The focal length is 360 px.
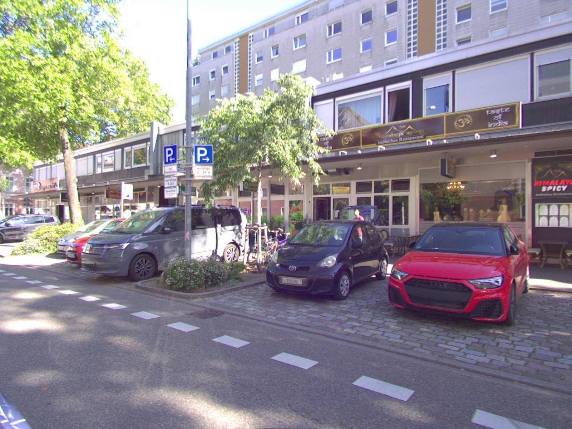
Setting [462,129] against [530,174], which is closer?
[462,129]

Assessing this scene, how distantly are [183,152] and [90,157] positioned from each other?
12.6 meters

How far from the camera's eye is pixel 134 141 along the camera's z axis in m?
25.2

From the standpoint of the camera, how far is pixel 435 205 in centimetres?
1383

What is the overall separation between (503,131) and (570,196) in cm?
267

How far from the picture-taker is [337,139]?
13130mm

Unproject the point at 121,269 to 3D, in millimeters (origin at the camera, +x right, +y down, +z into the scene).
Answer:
(-3921, 1273, 8356)

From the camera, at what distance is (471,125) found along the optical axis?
1066 centimetres

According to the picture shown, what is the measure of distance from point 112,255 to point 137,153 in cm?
2112

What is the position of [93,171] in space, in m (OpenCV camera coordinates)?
(-16.05, -3.48, 29.05)

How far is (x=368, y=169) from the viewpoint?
14664 millimetres

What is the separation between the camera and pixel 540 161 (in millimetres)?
11322

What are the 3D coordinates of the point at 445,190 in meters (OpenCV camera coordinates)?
(5.97, -0.89, 13.62)

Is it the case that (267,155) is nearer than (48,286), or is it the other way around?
(48,286)

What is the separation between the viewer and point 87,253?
28.8 feet

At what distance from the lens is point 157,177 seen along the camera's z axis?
77.6 feet

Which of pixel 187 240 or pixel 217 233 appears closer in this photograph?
pixel 187 240

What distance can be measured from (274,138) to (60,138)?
42.0ft

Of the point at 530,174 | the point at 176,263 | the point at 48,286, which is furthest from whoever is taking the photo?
the point at 530,174

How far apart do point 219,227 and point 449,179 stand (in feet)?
27.0

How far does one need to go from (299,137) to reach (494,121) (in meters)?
5.46

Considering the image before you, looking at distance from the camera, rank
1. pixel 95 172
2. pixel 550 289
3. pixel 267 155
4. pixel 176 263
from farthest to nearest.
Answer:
pixel 95 172 > pixel 267 155 > pixel 176 263 > pixel 550 289

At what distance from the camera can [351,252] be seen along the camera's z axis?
6.93 meters
